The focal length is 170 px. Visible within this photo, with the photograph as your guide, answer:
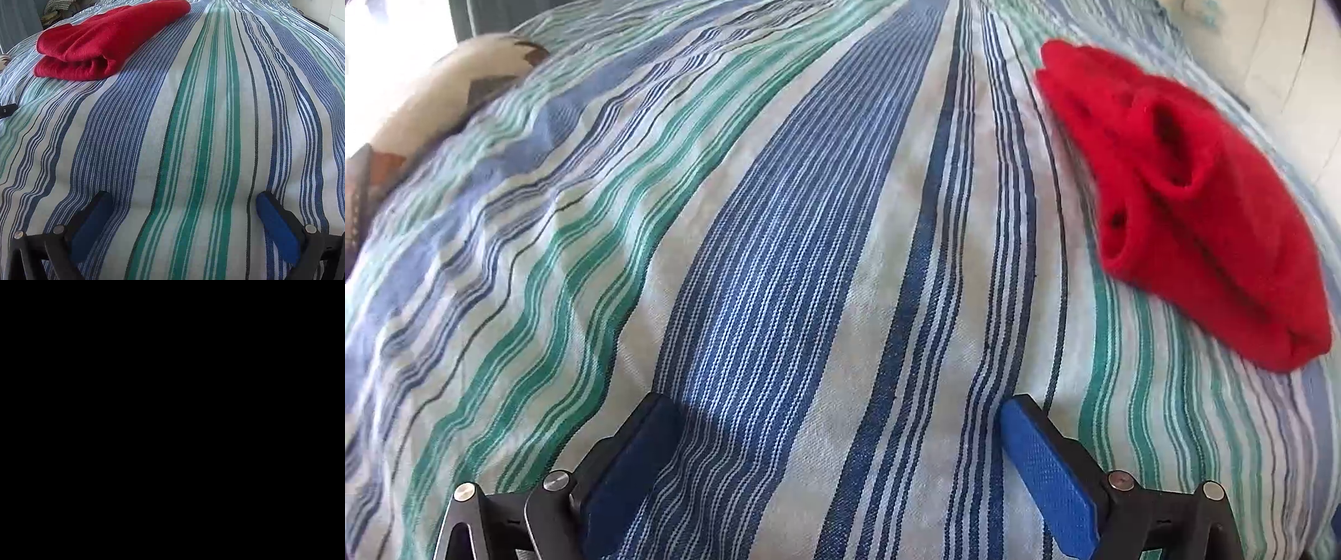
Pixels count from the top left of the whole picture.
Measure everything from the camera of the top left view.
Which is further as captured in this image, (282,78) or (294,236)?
(282,78)

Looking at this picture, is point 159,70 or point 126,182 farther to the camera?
point 159,70

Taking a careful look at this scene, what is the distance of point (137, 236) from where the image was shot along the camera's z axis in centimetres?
8.6

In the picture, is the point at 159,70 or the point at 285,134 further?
the point at 159,70

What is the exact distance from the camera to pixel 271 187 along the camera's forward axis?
0.10 m

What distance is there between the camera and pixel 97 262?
0.253 feet

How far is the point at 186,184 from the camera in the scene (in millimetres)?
102

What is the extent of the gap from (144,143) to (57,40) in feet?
0.68

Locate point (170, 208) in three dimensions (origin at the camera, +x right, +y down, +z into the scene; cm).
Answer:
(-0.2, 4.2, 9.7)

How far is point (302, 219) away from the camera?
0.259 feet

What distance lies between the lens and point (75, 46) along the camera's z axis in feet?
0.50

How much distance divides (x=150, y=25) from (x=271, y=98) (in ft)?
0.62

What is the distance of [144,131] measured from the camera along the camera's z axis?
0.392 feet

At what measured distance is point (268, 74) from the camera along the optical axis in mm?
146

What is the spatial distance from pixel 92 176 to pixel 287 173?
0.14m

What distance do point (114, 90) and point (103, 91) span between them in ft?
0.04

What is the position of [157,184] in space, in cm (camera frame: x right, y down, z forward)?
(-1.0, 2.7, 10.3)

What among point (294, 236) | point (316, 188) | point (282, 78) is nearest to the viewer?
point (294, 236)

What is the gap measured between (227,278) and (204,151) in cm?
8.2

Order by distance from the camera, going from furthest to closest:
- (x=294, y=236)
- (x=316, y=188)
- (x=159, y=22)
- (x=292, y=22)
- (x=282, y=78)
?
(x=292, y=22) > (x=159, y=22) > (x=282, y=78) > (x=316, y=188) > (x=294, y=236)

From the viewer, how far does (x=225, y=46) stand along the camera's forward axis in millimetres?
182

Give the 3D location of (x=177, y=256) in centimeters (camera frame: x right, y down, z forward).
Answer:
(0.1, 6.4, 7.8)

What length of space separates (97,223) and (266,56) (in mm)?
238
